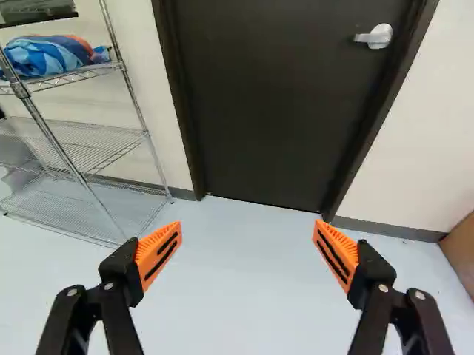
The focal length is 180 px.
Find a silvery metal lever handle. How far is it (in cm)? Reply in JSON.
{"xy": [378, 40], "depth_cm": 61.5}
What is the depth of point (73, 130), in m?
1.056
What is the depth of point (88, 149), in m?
1.037
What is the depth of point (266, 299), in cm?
86.3
